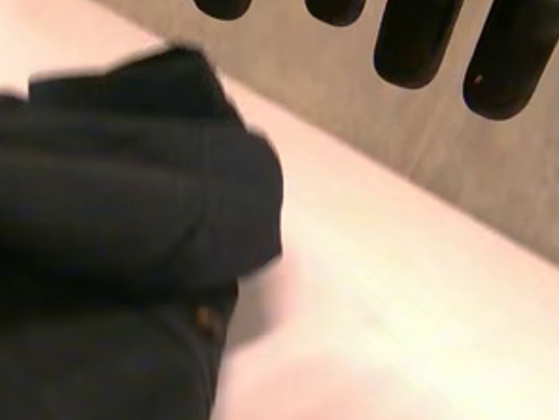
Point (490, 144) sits 636 mm from the camera.
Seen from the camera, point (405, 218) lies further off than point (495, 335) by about 133 mm.
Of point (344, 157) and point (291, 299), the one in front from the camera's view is point (291, 299).
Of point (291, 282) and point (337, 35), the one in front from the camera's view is point (291, 282).
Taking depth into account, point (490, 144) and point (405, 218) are 109 mm apart.
